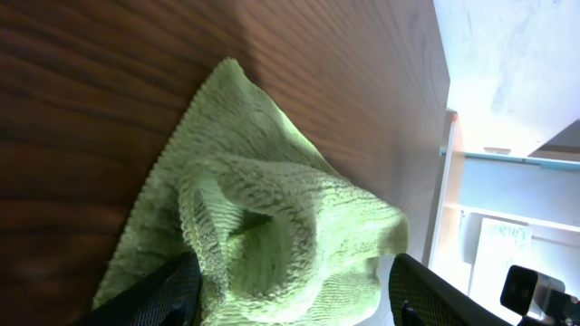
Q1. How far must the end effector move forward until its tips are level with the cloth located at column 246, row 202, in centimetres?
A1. 1.4 centimetres.

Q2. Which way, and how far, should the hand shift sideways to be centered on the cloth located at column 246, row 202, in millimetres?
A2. 15 millimetres to the left.

